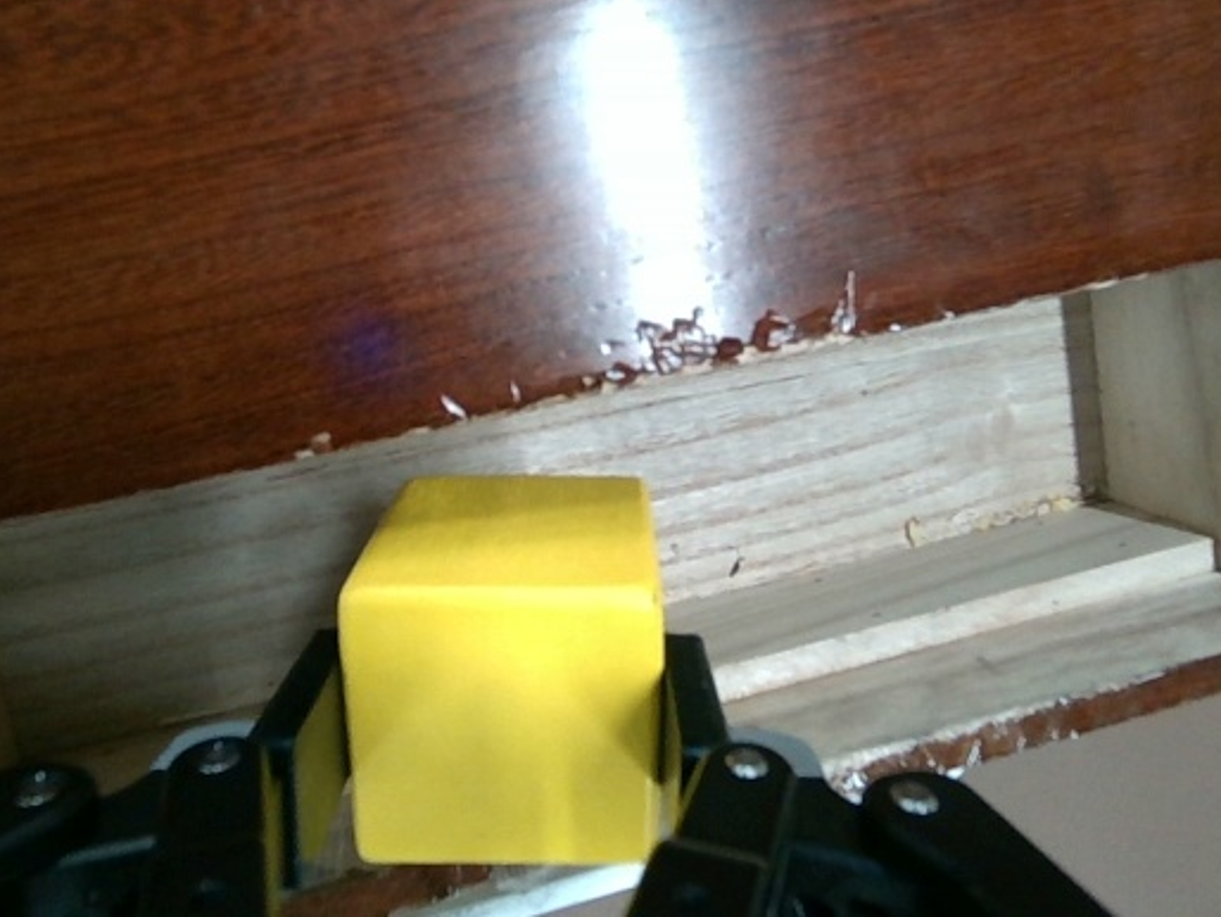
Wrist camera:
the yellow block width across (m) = 0.049
